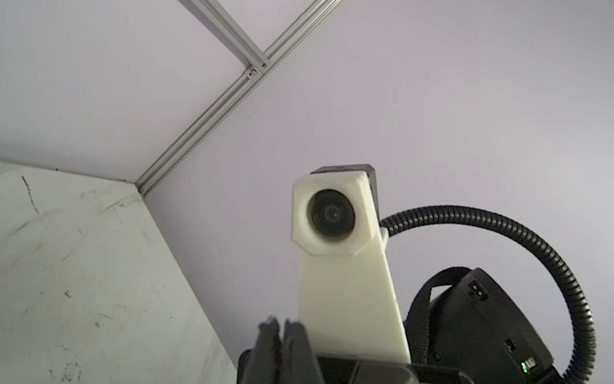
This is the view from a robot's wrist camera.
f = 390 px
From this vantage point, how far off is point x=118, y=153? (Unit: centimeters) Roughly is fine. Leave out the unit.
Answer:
78
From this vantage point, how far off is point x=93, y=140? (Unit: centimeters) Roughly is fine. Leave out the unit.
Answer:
69
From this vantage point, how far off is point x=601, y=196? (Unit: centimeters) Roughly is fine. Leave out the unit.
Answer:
70
